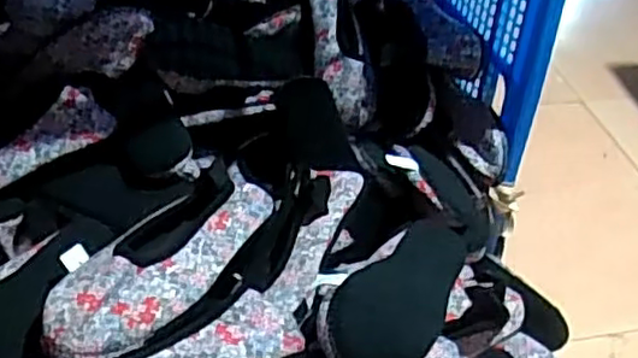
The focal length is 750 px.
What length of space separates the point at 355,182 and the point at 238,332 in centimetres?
24.5

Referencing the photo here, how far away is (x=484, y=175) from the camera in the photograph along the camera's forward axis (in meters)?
0.925

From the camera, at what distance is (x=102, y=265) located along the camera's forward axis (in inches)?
23.71

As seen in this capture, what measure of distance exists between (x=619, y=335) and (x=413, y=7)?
0.607m

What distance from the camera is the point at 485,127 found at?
93.9cm

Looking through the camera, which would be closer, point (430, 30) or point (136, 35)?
point (136, 35)

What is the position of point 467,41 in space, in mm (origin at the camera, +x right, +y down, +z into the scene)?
(189, -175, 949)

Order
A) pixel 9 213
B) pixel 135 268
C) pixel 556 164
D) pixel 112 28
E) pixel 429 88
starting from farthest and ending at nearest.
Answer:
pixel 556 164 > pixel 429 88 > pixel 112 28 > pixel 9 213 > pixel 135 268

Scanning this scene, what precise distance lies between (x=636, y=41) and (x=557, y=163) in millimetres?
700

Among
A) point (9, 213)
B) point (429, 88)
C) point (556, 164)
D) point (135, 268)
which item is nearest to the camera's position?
point (135, 268)

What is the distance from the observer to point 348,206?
77.1cm

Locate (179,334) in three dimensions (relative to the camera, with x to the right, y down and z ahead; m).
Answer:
(-0.107, 0.120, 0.581)

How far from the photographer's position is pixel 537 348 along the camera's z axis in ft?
3.160

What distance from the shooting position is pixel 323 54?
961 mm

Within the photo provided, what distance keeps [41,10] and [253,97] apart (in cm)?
25.7

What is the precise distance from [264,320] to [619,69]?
1535 millimetres

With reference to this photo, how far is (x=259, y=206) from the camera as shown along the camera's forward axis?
0.722 metres

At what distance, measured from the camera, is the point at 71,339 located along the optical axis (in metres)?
0.559

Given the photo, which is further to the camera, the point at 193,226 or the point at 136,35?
the point at 136,35

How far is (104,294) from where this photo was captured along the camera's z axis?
0.584 metres

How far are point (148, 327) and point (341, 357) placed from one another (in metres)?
0.153

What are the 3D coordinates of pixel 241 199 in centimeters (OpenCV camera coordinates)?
(-7.2, 1.9, 70.2)

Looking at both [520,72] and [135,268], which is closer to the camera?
[135,268]
